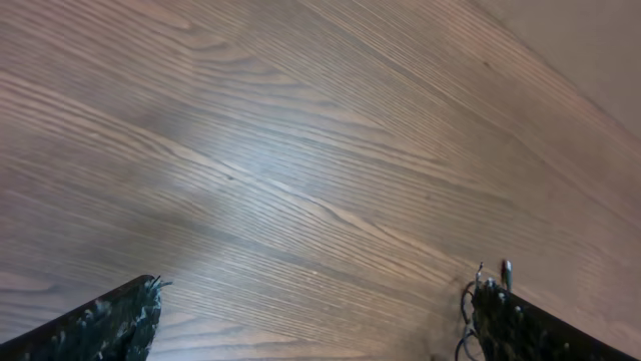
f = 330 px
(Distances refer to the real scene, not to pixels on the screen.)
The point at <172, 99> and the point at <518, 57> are 53.3 cm apart.
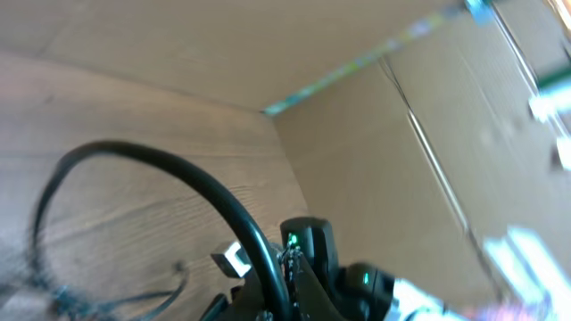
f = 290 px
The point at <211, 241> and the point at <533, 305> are 85.2 cm apart.
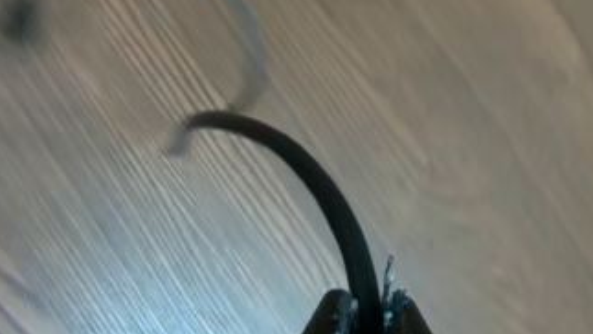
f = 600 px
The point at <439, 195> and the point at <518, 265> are 10.0 cm apart.
